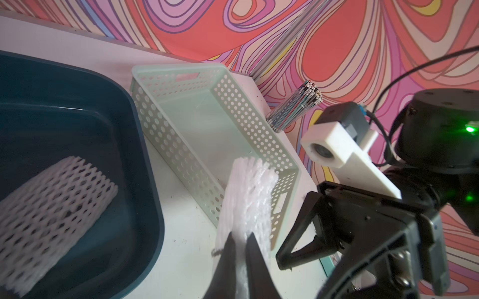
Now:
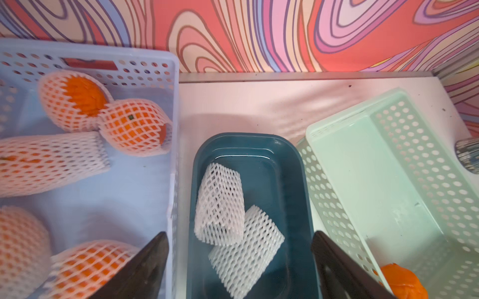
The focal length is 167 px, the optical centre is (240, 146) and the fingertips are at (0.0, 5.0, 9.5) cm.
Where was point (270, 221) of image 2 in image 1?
[87, 167]
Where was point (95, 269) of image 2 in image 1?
out of view
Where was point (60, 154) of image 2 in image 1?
out of view
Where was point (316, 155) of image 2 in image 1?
[149, 96]
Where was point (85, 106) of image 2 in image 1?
out of view
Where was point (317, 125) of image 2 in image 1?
[145, 68]
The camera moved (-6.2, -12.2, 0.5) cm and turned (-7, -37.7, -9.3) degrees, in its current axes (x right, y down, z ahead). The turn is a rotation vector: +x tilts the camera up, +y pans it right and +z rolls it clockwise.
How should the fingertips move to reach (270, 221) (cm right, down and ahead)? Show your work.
Same point in image 1: (87, 167)
Lens distortion: small
Corrected for the turn = (87, 167) rotated by (7, 37.7, 9.3) degrees = (226, 132)
Shift in y = 132 − 221 = -89 px
Pixels from centre = 132 − 146 = -14 px
Depth = (focal length × move down − pixels from centre × move ahead) / shift = (167 × (-12.2) − (-14) × 0.5) / (-89) = (-2037.4 − (-7)) / (-89) = -2030.4 / (-89) = 22.8 cm
Right of the camera ≈ 4.0 cm
Down from the camera ≈ 9.6 cm
From the fingertips = (right, down, depth) − fingertips = (4.0, 9.6, 22.8) − (0.0, 5.0, 9.5) = (4.0, 4.6, 13.3) cm
Would the fingertips close on that exact spot? no
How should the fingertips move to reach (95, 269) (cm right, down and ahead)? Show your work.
Same point in image 1: out of view, so can't triangulate
Depth ≈ 17.7 cm
Right of the camera ≈ -15.4 cm
Down from the camera ≈ 12.2 cm
From the fingertips = (right, down, depth) − fingertips = (-15.4, 12.2, 17.7) − (0.0, 5.0, 9.5) = (-15.4, 7.2, 8.2) cm
Would the fingertips close on that exact spot? no
